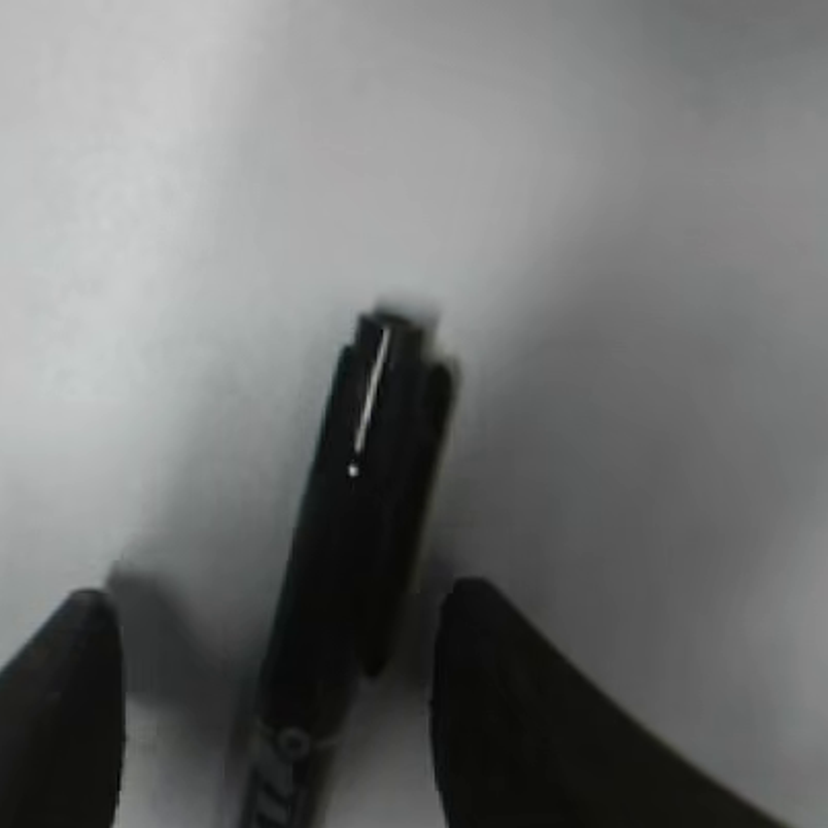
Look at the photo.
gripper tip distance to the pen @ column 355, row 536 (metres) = 0.022
